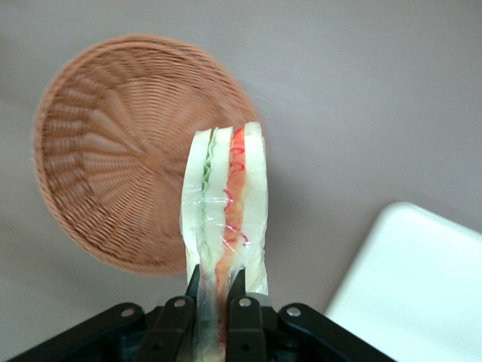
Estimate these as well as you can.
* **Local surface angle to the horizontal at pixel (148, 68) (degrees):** 60
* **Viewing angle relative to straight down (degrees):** 11
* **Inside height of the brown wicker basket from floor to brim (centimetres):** 5
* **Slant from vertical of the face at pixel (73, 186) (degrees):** 33
